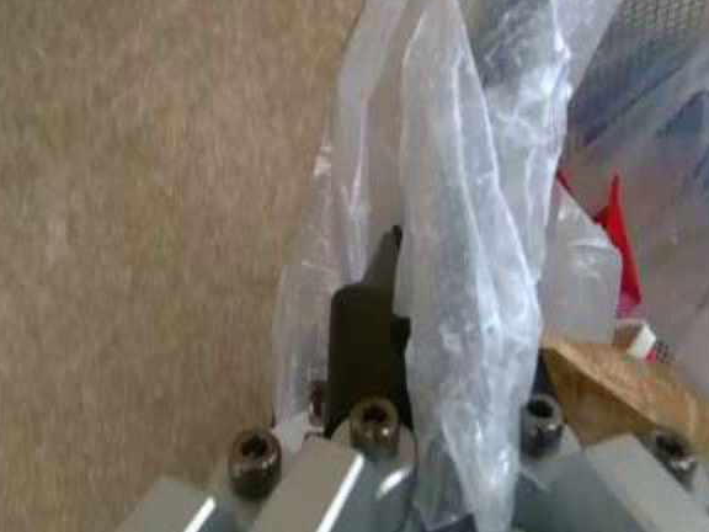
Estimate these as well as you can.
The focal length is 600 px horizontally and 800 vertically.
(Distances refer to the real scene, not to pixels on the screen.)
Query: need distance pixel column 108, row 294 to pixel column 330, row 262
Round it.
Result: Roughly 25 centimeters
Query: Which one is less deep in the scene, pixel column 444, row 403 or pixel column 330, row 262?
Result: Pixel column 444, row 403
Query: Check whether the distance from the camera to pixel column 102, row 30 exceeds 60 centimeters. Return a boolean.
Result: False
